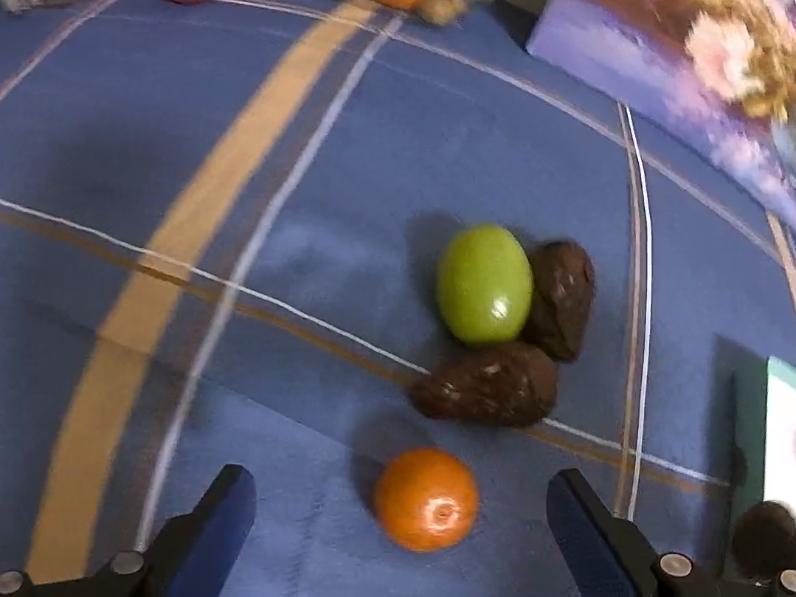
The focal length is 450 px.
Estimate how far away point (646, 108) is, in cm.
30.9
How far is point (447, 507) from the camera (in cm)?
14.1
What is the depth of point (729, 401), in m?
0.23
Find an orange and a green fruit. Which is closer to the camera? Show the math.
Orange: at (425, 498), depth ~ 14.0 cm
Green fruit: at (486, 284), depth ~ 17.1 cm
Compare the depths: 14.0 < 17.1
Closer to the camera: orange
